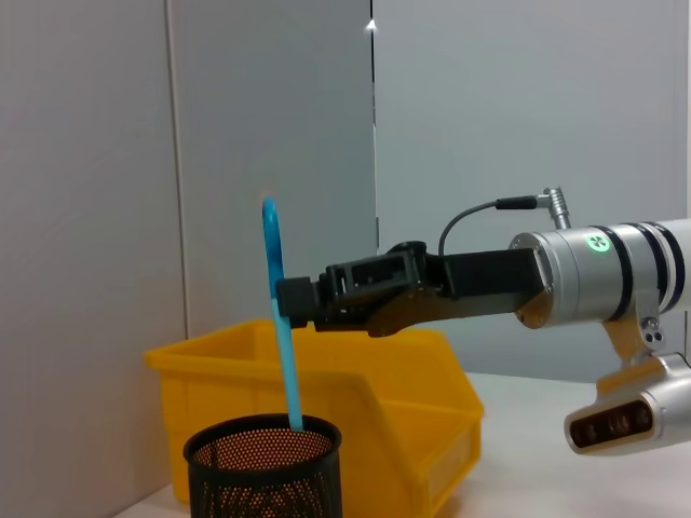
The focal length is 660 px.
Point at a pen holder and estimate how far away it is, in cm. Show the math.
Location: (235, 486)
Edge pixels: (188, 466), (338, 466)
Apparent size = 338 - 188 = 150 px
True size ≈ 7.4 cm
Depth = focal length * true size / apparent size = 660 * 7.4 / 150 = 32.6 cm
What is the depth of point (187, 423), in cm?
49.1
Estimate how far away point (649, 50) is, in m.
0.813
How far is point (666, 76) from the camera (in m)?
0.813
